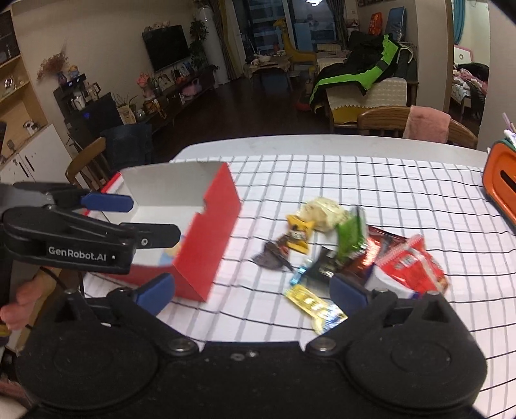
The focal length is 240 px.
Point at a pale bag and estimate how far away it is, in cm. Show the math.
Pixel: (324, 209)
Endpoints: (306, 202), (338, 224)
Apparent size = sqrt((338 - 306)^2 + (224 - 202)^2) = 39 px
True size: about 6.2 cm
Depth = focal length * true size / apparent size = 240 * 6.2 / 39 = 38.2 cm
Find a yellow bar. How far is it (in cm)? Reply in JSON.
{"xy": [309, 301], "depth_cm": 30.2}
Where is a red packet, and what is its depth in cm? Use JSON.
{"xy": [412, 264], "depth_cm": 26.1}
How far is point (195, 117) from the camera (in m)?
3.012
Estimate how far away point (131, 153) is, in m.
1.156
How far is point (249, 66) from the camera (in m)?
2.910
